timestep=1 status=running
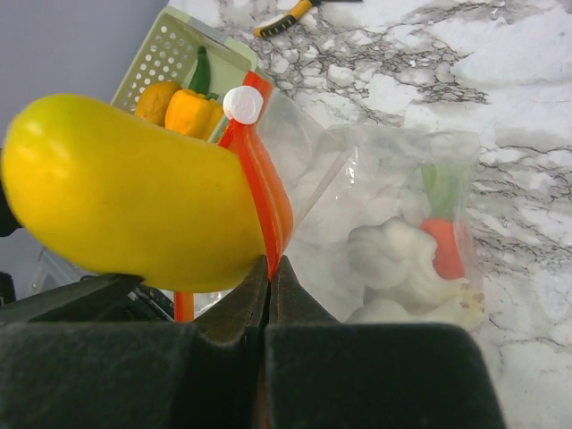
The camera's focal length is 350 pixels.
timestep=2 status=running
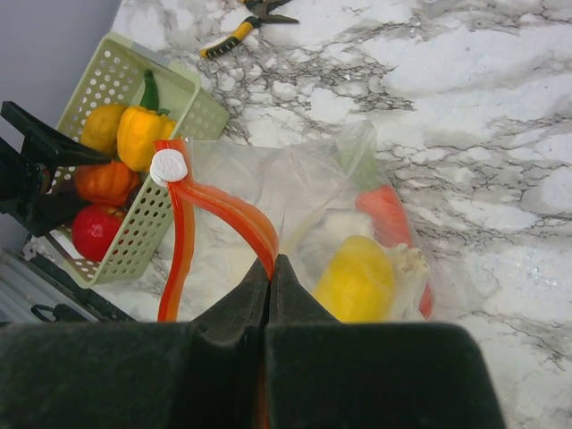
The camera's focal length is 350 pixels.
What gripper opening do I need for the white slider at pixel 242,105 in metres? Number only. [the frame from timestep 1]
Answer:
0.015
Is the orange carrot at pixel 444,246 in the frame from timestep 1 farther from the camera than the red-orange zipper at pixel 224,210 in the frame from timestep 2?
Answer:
yep
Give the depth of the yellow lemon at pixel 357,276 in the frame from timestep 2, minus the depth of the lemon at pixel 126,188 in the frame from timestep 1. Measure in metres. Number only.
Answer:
0.159
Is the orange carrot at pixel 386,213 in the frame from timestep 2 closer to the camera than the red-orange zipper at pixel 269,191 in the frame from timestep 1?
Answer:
nope
